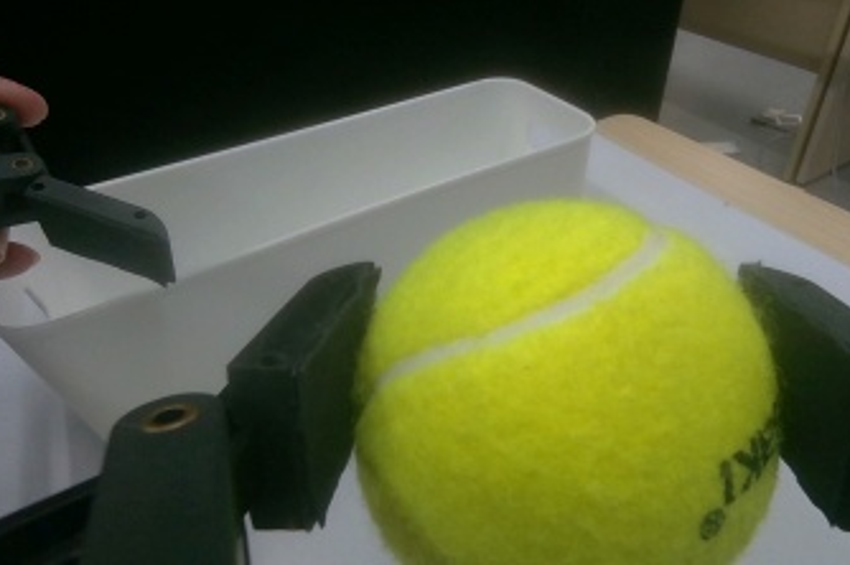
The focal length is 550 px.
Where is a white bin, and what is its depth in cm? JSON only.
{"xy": [332, 194], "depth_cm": 32.3}
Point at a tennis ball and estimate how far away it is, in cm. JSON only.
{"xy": [568, 375], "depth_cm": 5.4}
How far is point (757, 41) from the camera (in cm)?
167.1
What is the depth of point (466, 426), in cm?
5.4
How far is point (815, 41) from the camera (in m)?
1.537
